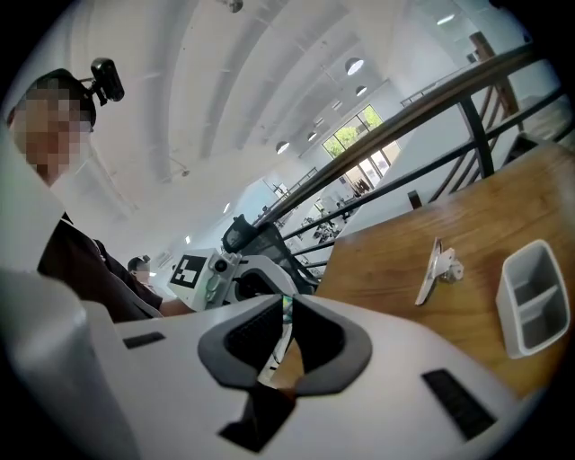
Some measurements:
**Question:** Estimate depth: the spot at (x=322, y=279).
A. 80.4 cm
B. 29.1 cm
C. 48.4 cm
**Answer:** C

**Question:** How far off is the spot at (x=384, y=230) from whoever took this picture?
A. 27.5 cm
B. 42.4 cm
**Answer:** B

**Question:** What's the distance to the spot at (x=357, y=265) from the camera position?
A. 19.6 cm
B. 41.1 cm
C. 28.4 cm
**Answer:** B

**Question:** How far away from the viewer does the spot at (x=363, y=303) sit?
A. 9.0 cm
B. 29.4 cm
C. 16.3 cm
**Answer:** B

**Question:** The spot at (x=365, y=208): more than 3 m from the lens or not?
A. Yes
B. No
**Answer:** B

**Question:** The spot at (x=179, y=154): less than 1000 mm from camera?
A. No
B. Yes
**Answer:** A

